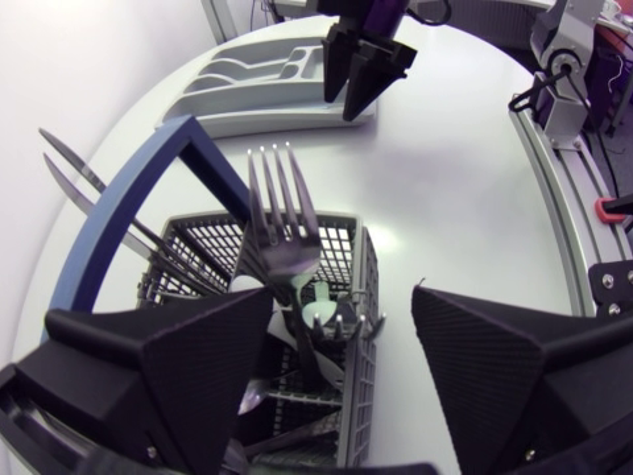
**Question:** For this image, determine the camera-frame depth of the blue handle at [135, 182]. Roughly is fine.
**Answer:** 9 centimeters

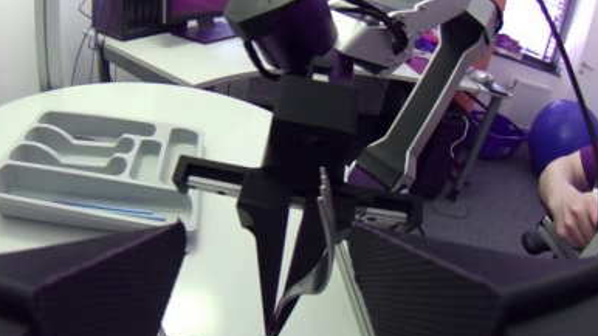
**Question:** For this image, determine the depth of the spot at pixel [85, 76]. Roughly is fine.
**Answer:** 141 centimeters

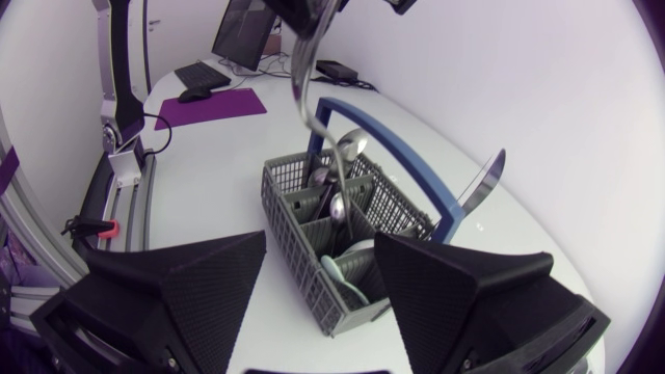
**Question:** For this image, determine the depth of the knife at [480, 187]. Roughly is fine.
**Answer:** 20 centimeters

